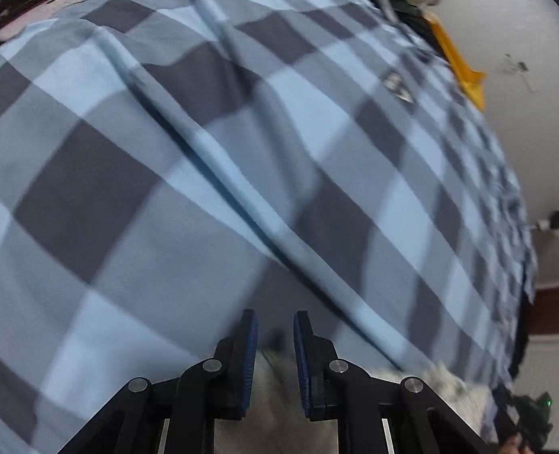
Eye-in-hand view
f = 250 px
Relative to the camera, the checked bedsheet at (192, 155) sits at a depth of 5.8 in.
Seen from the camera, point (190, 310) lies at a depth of 5.1 in.
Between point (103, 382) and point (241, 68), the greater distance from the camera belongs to point (241, 68).
